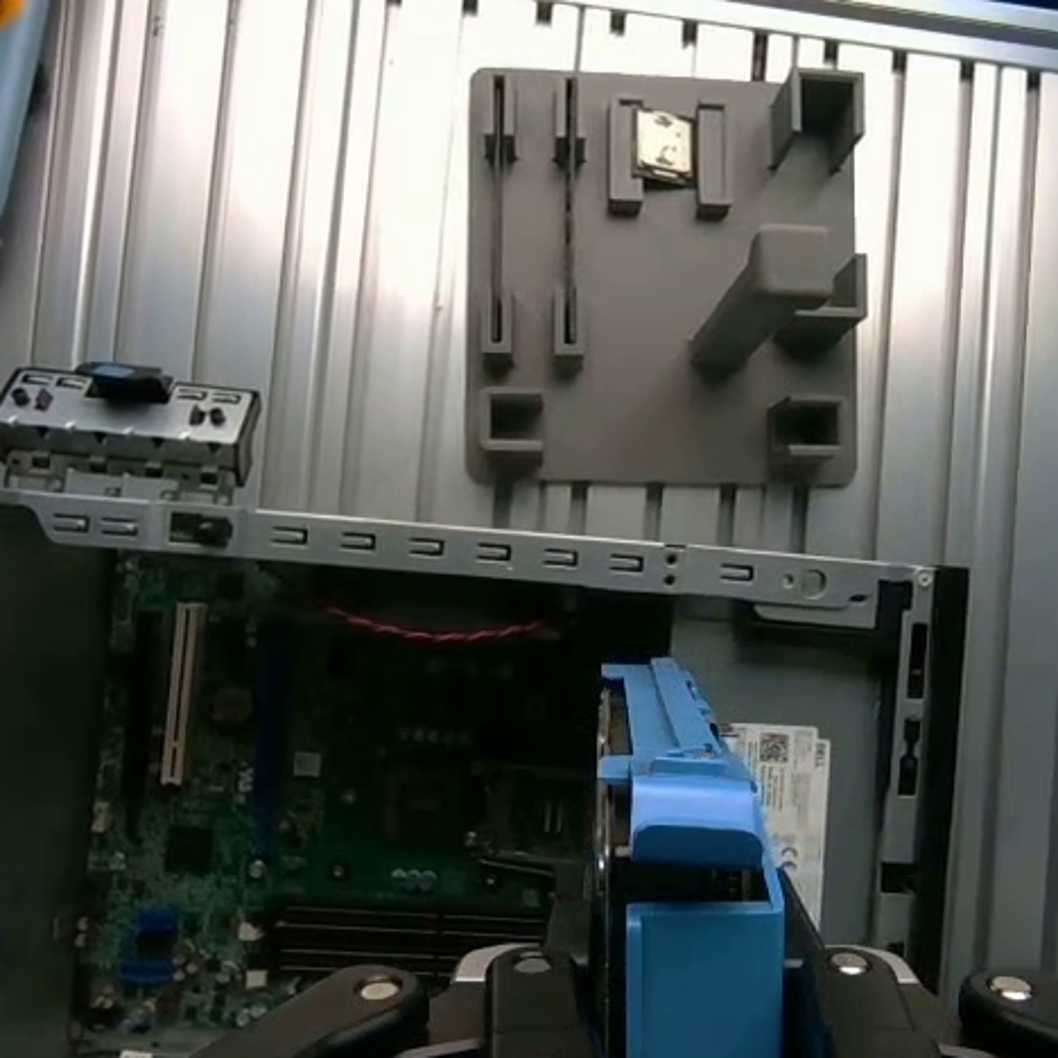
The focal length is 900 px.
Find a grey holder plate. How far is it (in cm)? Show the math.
Pixel: (661, 326)
Edge pixels: (666, 80), (666, 482)
Apparent size = 482 - 80 = 402 px
Real size ≈ 21.5 cm
Depth = focal length × real size / apparent size = 900 × 21.5 / 402 = 48.1 cm
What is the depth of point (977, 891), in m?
0.49
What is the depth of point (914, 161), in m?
0.50
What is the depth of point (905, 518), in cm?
49.2
